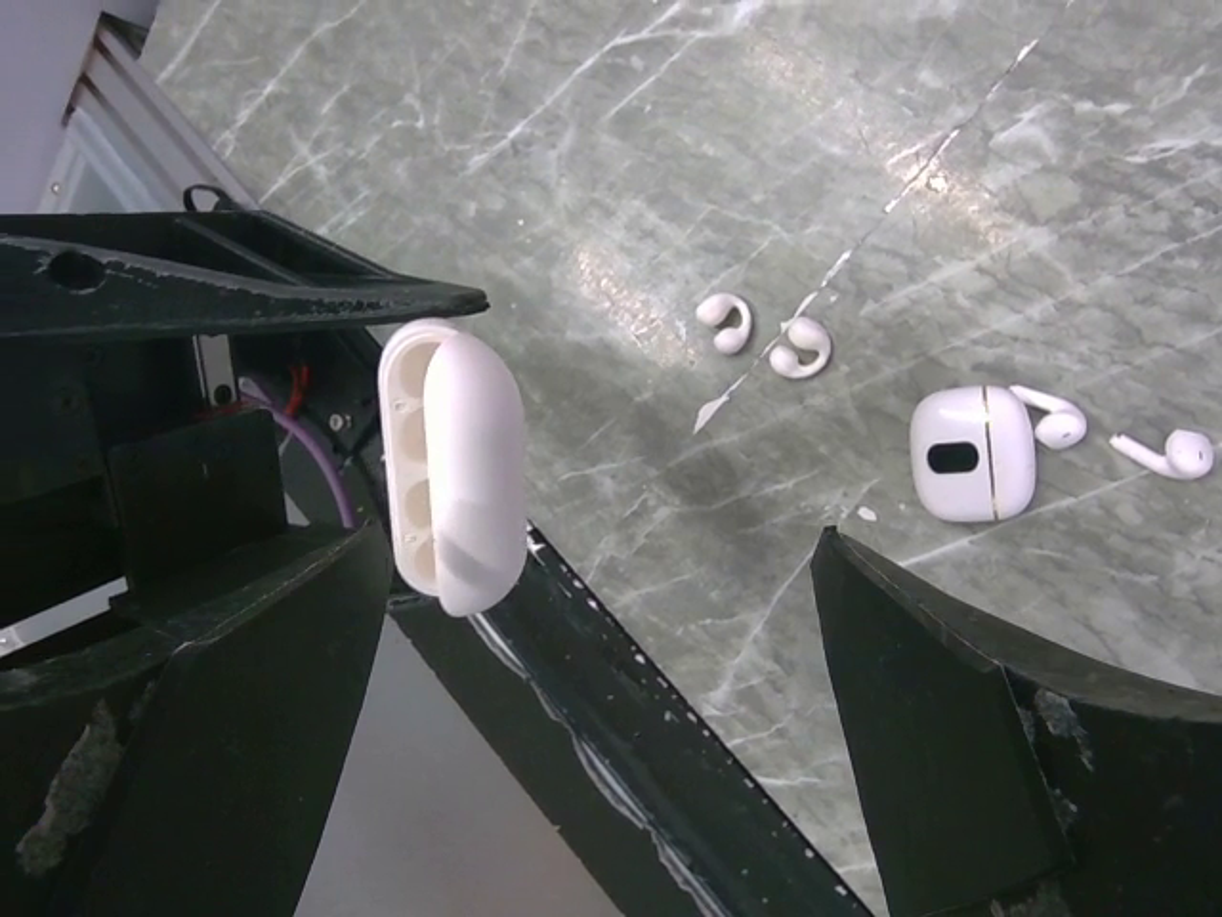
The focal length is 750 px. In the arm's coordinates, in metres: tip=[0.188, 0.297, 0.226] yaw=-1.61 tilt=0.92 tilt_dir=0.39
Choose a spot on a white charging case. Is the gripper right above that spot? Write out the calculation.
White charging case: at (447, 392)
Where the gripper would land: (846, 467)
Offset right in the image ≈ -0.035 m
Offset up in the image ≈ 0.031 m
Image right, in the arm's axes = (cos(yaw), sin(yaw)) = (cos(-1.61), sin(-1.61)) = (-0.039, -0.999)
Image up, in the arm's axes = (-sin(yaw), cos(yaw)) = (0.999, -0.039)
Move = offset right * image right + offset up * image up = -0.035 * (-0.039, -0.999) + 0.031 * (0.999, -0.039) = (0.032, 0.034) m
Goal = tip + move = (0.188, 0.297) + (0.032, 0.034) = (0.220, 0.331) m
Distance to move = sqrt(0.032^2 + 0.034^2) = 0.047 m
Lined up (within 0.02 m)? 0.047 >= 0.02, so no
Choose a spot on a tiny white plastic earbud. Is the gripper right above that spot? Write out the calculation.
Tiny white plastic earbud: at (808, 335)
Where the gripper would land: (846, 467)
Offset right in the image ≈ -0.014 m
Offset up in the image ≈ 0.058 m
Image right, in the arm's axes = (cos(yaw), sin(yaw)) = (cos(-1.61), sin(-1.61)) = (-0.039, -0.999)
Image up, in the arm's axes = (-sin(yaw), cos(yaw)) = (0.999, -0.039)
Move = offset right * image right + offset up * image up = -0.014 * (-0.039, -0.999) + 0.058 * (0.999, -0.039) = (0.058, 0.012) m
Goal = tip + move = (0.188, 0.297) + (0.058, 0.012) = (0.246, 0.309) m
Distance to move = sqrt(0.058^2 + 0.012^2) = 0.059 m
Lined up (within 0.02 m)? 0.059 >= 0.02, so no
